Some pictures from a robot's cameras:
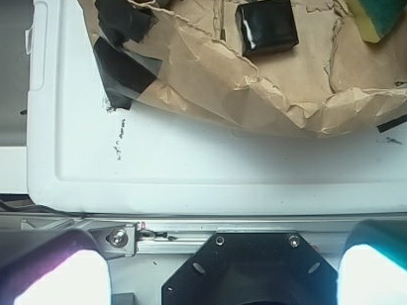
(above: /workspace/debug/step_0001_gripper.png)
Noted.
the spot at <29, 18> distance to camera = 29.7 centimetres
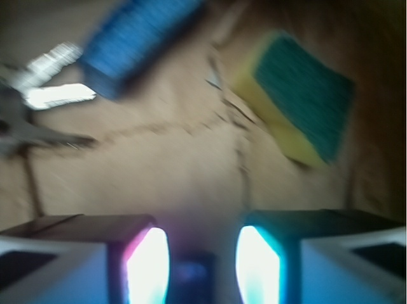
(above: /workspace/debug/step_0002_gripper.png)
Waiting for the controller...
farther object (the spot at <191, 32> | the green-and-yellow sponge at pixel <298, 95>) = The spot at <191, 32>
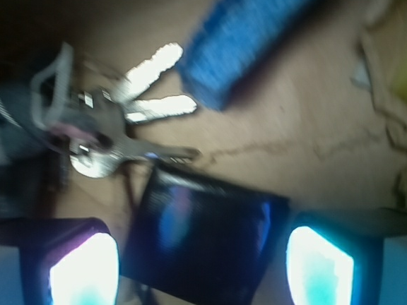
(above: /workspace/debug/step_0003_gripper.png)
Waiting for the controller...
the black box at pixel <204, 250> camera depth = 7.4 centimetres
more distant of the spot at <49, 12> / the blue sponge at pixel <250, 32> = The spot at <49, 12>
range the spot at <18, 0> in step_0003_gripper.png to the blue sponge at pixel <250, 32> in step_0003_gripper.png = 10.3 centimetres
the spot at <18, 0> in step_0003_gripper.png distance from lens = 8.9 centimetres
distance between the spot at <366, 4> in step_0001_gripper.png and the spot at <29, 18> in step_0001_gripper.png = 30.2 centimetres
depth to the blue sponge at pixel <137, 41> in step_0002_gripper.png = 8.4 centimetres
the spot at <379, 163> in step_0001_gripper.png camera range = 27.4 centimetres
